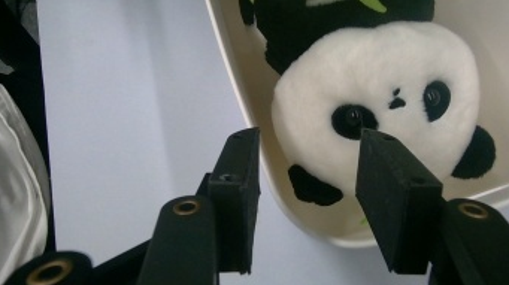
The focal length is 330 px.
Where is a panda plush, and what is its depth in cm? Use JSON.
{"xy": [376, 70], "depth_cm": 18.1}
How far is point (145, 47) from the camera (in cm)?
33.9
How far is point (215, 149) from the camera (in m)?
0.296
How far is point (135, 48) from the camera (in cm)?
33.9
